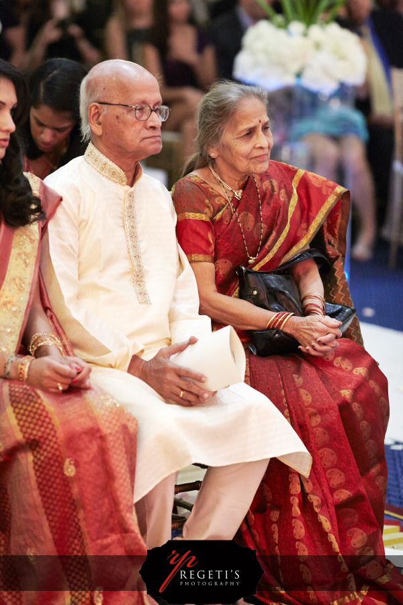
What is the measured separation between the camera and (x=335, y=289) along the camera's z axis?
3.37 m

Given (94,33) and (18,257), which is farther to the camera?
(94,33)

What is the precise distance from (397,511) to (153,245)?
5.10ft

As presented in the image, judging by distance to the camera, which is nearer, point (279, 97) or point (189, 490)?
point (189, 490)

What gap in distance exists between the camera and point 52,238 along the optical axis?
259 centimetres

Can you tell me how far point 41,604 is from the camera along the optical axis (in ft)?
6.89

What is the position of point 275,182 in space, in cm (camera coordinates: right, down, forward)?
(33, -53, 328)

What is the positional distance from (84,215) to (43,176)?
827mm

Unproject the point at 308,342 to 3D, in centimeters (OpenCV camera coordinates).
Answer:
(42, 16, 291)

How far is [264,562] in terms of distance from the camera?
2.66 meters

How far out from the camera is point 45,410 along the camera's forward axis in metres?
2.12

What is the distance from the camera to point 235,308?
2.97m

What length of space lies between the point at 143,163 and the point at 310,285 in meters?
4.89

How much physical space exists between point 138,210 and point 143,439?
0.98 m

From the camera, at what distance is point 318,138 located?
8.01 meters

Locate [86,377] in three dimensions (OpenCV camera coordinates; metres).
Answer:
(-0.35, 0.23, 2.25)

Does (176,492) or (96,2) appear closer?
(176,492)

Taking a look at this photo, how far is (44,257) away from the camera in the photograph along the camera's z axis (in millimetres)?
2576

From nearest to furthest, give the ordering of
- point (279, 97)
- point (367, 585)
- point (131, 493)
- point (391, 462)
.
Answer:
1. point (131, 493)
2. point (367, 585)
3. point (391, 462)
4. point (279, 97)

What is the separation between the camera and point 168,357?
99.6 inches

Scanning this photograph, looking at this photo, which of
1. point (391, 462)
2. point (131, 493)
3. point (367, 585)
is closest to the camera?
point (131, 493)

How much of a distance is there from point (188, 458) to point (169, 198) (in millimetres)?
1189

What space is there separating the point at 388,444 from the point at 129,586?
6.79 feet
